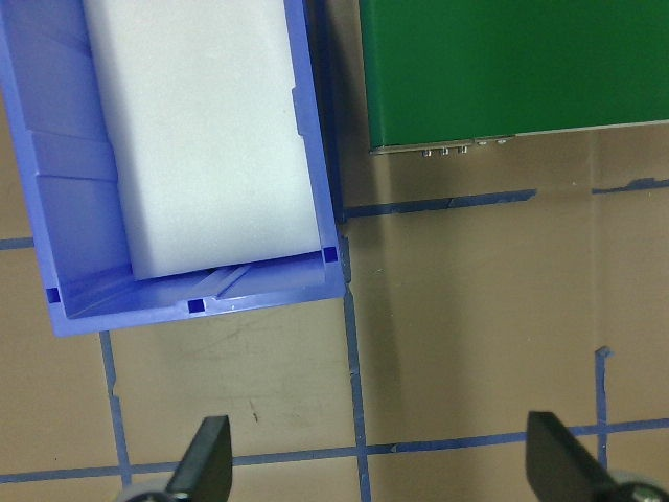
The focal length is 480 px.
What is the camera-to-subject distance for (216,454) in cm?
12.6

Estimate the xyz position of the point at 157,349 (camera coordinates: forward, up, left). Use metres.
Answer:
(0.475, -0.097, 0.178)

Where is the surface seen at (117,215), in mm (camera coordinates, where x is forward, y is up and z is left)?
(414, 30, 189)

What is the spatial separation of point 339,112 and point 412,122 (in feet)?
0.304

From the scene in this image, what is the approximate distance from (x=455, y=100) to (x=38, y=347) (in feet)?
1.488

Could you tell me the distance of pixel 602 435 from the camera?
47.7 cm

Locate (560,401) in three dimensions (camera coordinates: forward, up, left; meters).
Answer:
(0.474, -0.147, -0.218)

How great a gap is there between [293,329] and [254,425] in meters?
0.106

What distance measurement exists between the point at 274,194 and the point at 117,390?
258mm

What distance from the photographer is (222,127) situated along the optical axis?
0.414m

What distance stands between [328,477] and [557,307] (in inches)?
11.07

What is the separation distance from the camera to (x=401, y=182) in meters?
0.450

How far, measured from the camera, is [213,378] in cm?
47.8

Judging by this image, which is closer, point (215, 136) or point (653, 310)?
point (215, 136)

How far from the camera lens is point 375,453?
485 mm

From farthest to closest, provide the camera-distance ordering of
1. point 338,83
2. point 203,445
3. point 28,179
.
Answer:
1. point 338,83
2. point 28,179
3. point 203,445

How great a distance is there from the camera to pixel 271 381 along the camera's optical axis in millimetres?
477

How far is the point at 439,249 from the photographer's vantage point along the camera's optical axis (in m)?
0.457

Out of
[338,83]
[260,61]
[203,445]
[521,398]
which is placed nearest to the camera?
[203,445]

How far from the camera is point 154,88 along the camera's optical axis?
41.0cm

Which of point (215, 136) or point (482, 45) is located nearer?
point (482, 45)

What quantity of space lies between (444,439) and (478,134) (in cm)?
29.8

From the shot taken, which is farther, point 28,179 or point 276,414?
point 276,414
